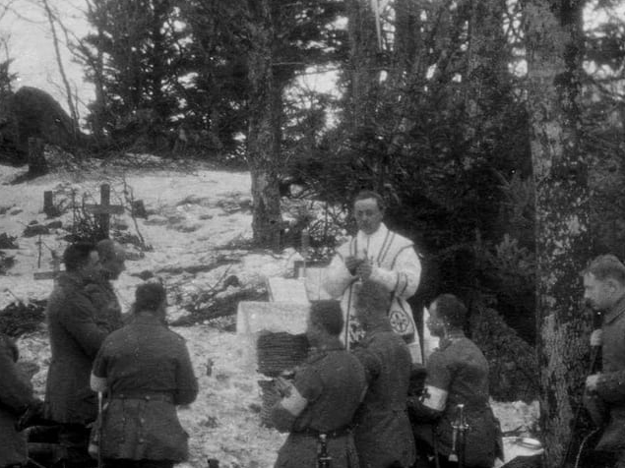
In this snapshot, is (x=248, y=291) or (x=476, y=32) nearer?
(x=248, y=291)

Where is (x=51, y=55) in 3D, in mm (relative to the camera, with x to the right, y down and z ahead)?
(-11151, -7640, 38777)

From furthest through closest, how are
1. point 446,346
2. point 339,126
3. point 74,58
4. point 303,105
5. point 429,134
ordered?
point 74,58, point 303,105, point 339,126, point 429,134, point 446,346

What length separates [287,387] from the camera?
6.31 metres

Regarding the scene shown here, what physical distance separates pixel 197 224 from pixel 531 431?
413 inches

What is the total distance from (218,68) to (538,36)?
72.5ft

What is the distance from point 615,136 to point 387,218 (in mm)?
5644

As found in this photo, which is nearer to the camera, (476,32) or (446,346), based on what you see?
(446,346)

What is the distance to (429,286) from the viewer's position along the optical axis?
9.32 m

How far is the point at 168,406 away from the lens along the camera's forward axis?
20.8ft

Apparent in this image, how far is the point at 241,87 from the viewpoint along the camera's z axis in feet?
93.7

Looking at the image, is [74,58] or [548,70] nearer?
[548,70]

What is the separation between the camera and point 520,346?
9.68 meters

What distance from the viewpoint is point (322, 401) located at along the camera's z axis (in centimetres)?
600

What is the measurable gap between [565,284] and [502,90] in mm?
3579

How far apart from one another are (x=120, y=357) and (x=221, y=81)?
22935 mm

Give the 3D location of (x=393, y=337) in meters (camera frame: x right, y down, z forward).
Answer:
(0.57, 0.73, 6.44)

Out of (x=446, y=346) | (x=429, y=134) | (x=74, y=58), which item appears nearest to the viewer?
(x=446, y=346)

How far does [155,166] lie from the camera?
24987 millimetres

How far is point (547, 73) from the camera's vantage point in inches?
283

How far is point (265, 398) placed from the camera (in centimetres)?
820

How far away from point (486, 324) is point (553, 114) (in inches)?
124

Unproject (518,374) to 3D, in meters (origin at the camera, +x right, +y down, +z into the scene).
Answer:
(2.18, 1.49, 9.78)
